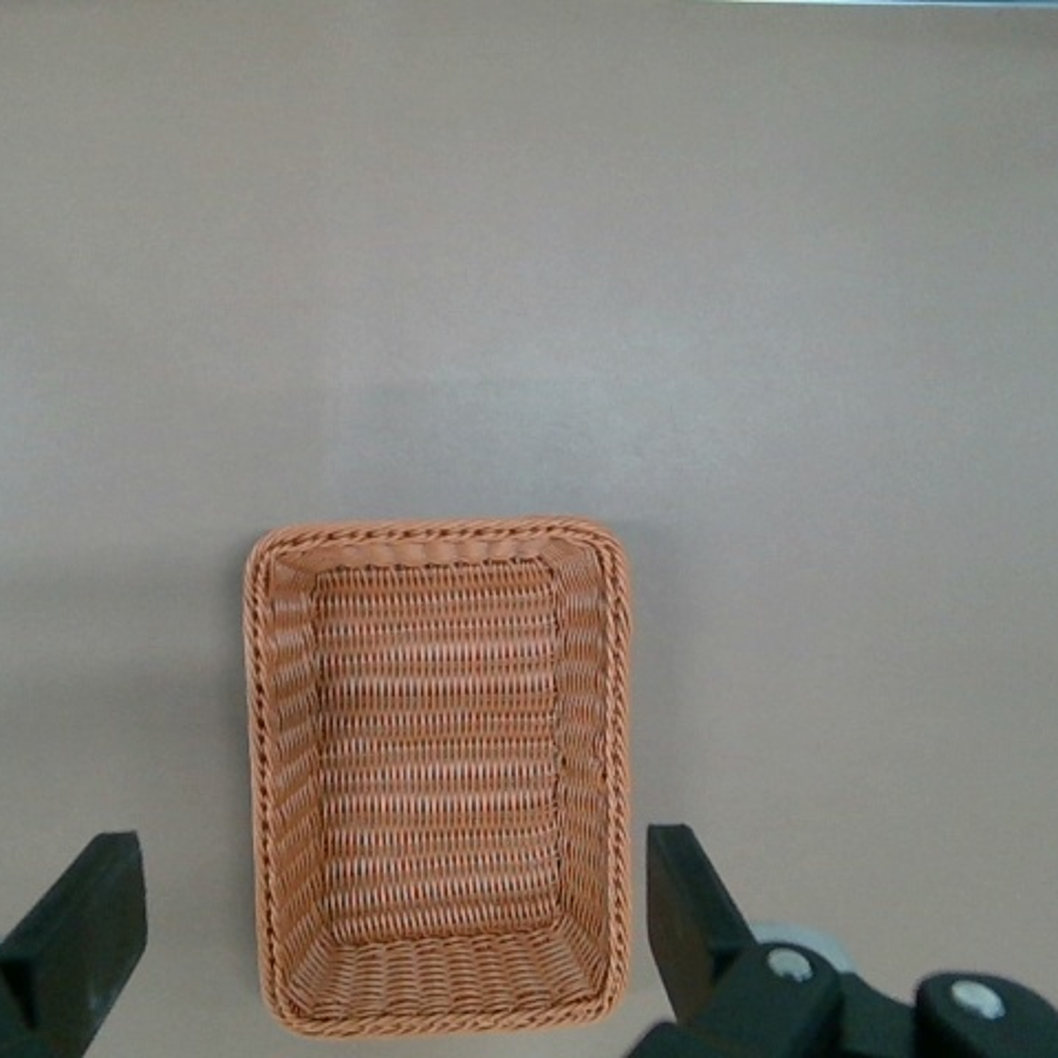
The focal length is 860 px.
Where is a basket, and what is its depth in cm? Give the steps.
Pixel: (439, 662)
Edge pixels: (253, 782), (626, 772)
Span in the image = sqrt((626 - 253)^2 + (782 - 772)^2) = 373 px
Actual span ≈ 24.0 cm
Depth = focal length * actual span / span in the image = 860 * 24.0 / 373 = 55.3 cm
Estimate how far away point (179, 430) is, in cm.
59.4
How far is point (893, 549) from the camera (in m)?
0.607
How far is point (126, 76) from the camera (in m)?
0.577
